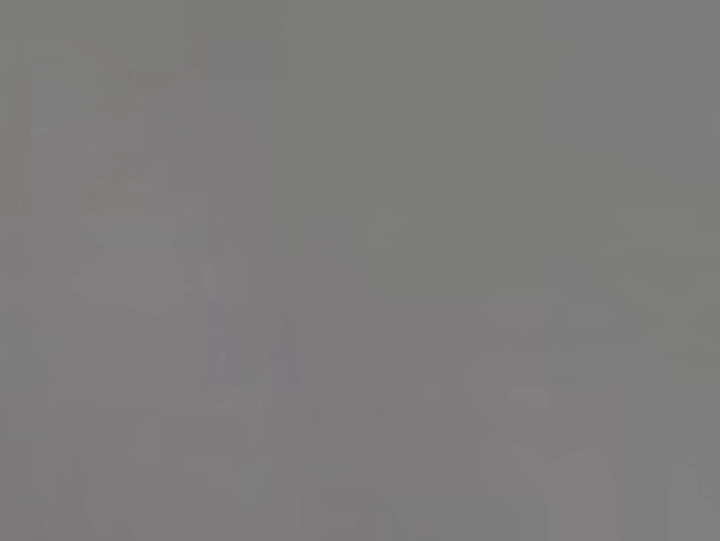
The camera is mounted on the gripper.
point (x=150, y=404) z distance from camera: 14.0 in
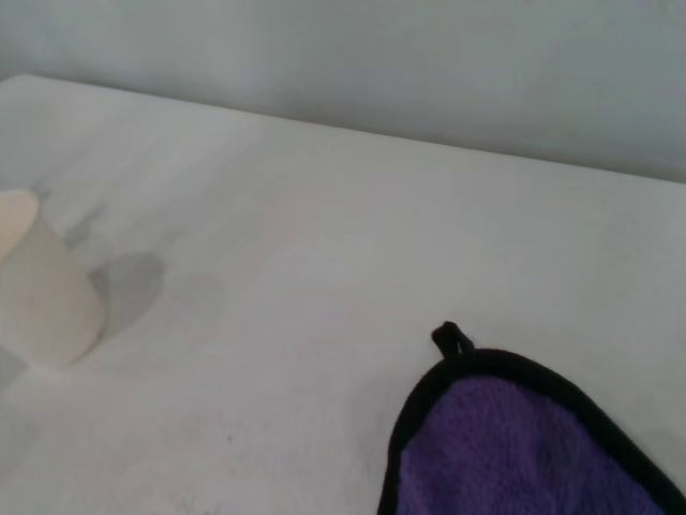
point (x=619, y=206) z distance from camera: 13.0 in
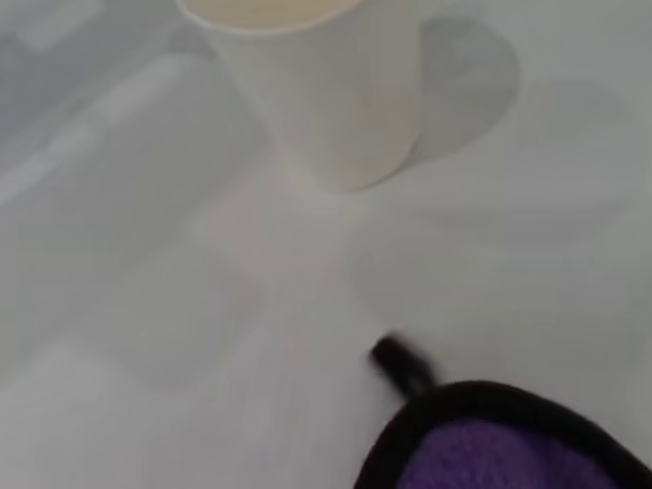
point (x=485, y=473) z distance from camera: 8.9 in
